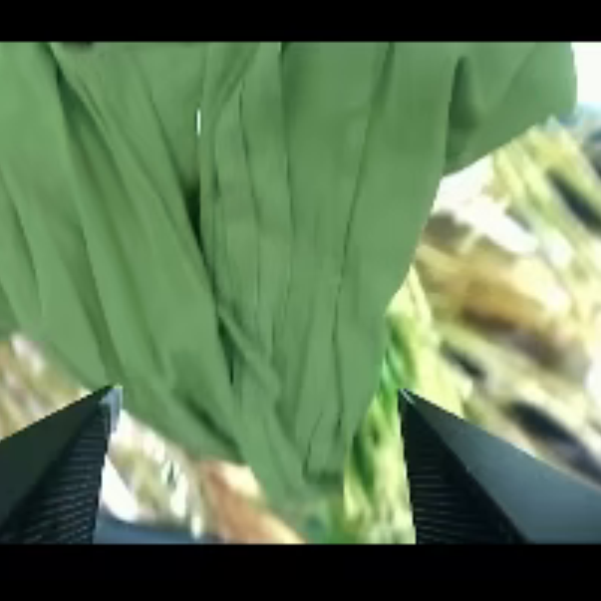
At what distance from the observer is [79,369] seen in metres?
0.34

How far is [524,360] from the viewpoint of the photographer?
37.0 cm

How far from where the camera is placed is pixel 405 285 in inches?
14.85

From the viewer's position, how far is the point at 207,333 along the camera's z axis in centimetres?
33.7

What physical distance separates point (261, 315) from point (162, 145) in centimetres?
9.9

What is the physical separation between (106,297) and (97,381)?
0.142 ft

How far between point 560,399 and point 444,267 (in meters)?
0.09

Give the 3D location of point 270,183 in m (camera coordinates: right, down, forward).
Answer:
(-0.015, -0.057, 0.339)

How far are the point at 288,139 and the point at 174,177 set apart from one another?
60 millimetres

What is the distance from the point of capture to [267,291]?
0.34 metres

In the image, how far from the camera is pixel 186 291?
0.34 meters

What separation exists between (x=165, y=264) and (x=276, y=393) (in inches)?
3.38

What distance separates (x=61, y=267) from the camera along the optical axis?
347 millimetres

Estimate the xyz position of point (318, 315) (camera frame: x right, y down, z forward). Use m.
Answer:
(0.009, 0.008, 0.348)

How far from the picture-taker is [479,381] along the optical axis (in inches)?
14.61

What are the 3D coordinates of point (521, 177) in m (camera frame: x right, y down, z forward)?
(0.116, -0.065, 0.375)

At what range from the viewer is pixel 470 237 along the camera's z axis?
14.79 inches

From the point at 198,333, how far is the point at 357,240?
0.09m
